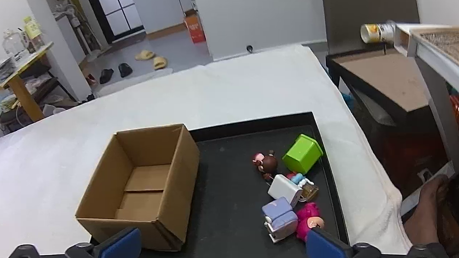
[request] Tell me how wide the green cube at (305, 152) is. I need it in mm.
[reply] 64
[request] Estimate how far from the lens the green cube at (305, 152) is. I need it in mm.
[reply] 417
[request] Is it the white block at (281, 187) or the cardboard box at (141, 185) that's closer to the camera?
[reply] white block
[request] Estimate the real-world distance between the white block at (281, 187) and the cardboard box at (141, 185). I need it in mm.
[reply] 266
